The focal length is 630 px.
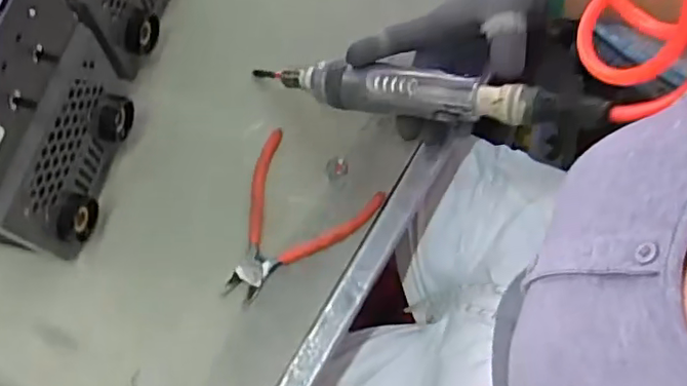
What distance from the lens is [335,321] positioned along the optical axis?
19.79 inches

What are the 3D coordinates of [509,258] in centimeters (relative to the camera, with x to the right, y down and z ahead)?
(14.2, 5.6, 54.1)

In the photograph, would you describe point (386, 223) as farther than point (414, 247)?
No

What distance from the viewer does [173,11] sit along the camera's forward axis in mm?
601

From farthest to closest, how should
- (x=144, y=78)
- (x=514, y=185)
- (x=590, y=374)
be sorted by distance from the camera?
(x=514, y=185) > (x=144, y=78) > (x=590, y=374)

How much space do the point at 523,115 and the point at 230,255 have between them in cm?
26.1

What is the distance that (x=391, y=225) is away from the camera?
0.53m

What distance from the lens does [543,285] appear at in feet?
1.06

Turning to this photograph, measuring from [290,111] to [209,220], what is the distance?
0.12m

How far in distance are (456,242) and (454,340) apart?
5.18 inches

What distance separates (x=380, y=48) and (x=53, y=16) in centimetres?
23.6

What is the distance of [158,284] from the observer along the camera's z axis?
515 mm

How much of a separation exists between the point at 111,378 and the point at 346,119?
28.3 centimetres

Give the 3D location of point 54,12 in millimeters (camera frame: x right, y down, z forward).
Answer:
(-192, -120, 420)

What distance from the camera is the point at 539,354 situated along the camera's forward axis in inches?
12.29

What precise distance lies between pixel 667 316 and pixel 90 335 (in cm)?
41.4

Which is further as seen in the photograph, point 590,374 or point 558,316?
point 558,316

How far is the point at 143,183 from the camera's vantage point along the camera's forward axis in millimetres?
546

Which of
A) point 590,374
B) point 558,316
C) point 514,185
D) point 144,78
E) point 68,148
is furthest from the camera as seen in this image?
point 514,185

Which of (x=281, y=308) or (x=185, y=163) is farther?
(x=185, y=163)

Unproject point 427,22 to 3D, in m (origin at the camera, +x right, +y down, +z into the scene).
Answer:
(0.065, -0.134, 0.495)

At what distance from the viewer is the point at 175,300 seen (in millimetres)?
510

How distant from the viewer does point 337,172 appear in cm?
54.7
